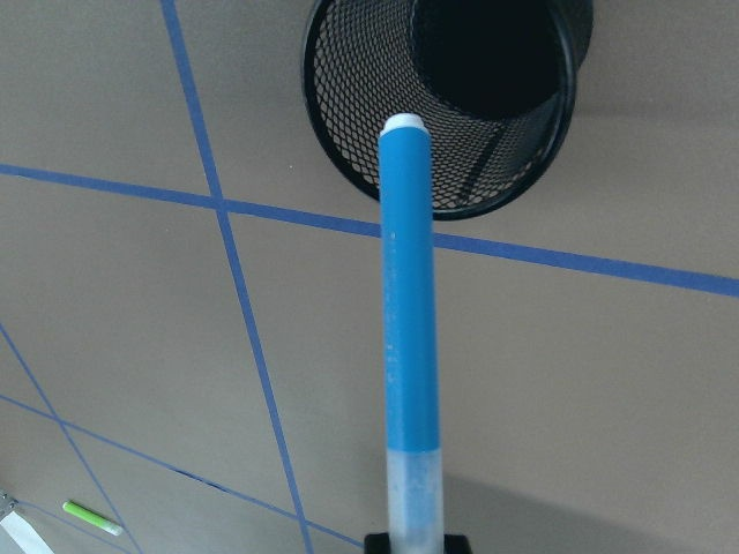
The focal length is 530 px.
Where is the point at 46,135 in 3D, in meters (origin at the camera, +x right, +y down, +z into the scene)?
(-0.252, -0.109, 0.414)

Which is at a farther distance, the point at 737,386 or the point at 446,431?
the point at 446,431

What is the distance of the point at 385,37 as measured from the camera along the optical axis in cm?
23.1

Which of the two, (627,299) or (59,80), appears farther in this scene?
(59,80)

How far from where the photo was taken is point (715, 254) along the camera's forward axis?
0.842 ft

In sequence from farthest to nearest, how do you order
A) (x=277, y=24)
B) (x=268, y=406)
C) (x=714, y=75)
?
1. (x=268, y=406)
2. (x=277, y=24)
3. (x=714, y=75)

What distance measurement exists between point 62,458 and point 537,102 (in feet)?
2.975

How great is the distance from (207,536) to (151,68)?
0.678 meters

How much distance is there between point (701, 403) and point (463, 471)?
0.193 meters

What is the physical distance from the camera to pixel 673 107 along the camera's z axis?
0.230 meters

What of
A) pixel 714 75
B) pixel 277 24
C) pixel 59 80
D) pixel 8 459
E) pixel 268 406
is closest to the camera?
pixel 714 75

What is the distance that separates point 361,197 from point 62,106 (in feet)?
0.791

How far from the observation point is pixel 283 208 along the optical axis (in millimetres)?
356

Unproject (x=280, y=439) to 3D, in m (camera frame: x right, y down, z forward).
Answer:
(-0.089, 0.164, 0.531)

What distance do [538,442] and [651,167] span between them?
0.216 m

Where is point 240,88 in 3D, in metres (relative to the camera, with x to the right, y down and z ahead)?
(-0.077, -0.111, 0.317)

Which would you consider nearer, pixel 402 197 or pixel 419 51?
pixel 402 197

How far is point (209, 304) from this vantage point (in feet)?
1.476

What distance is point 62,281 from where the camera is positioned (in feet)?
1.735

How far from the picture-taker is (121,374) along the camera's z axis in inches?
23.30

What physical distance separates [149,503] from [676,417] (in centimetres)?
74.9

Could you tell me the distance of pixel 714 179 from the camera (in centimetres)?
23.8

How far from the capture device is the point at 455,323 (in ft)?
1.148
